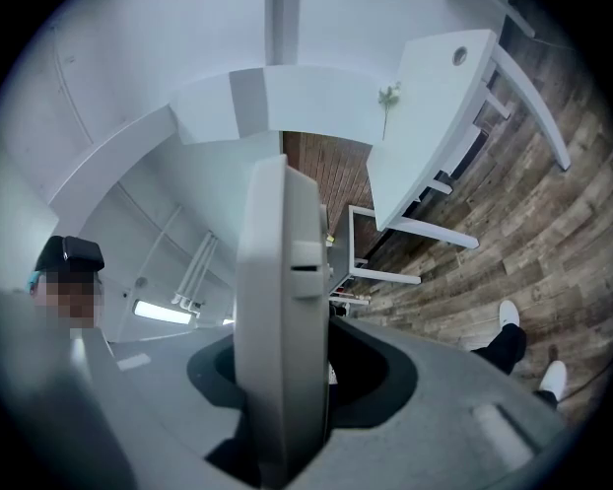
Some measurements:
sensor-to-spot at pixel column 417, row 260 distance: 122.8 centimetres.
the spot at pixel column 310, row 135 depth value: 97.9 centimetres.
the spot at pixel column 196, row 156 depth value: 106.2 centimetres.
the spot at pixel column 335, row 127 depth: 75.9 centimetres.
